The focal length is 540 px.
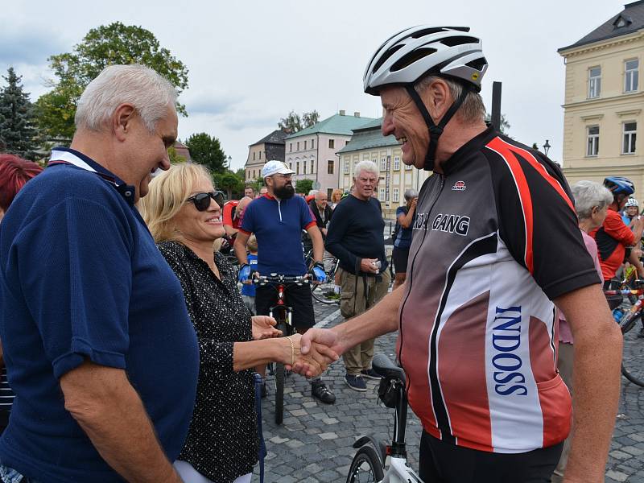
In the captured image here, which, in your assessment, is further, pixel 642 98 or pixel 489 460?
pixel 642 98

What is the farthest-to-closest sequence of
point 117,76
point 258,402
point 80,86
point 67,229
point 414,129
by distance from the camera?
point 80,86, point 258,402, point 414,129, point 117,76, point 67,229

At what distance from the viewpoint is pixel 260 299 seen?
5855mm

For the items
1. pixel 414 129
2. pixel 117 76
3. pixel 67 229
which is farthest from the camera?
pixel 414 129

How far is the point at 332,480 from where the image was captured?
12.7ft

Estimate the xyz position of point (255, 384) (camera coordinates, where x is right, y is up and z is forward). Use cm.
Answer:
(-34, -74, 281)

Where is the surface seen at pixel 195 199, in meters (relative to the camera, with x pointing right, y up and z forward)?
(-0.69, 0.23, 2.97)

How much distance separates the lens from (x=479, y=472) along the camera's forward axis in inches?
69.8

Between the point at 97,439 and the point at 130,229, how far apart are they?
541 mm

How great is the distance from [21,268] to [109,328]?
0.25 meters

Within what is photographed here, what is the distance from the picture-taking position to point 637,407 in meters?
5.40

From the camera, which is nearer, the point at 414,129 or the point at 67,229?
the point at 67,229

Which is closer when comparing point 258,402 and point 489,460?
point 489,460

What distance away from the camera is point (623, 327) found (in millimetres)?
6805

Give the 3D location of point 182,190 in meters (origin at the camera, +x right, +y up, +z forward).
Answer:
(-0.76, 0.28, 2.95)

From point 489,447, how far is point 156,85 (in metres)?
1.54

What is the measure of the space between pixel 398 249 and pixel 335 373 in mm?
3385

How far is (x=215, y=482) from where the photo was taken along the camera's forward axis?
2.48 m

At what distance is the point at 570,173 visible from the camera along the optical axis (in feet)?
136

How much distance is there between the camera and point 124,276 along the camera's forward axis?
138 cm

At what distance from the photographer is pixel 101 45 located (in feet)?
118

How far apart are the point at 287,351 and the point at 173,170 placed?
3.96ft

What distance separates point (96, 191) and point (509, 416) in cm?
139
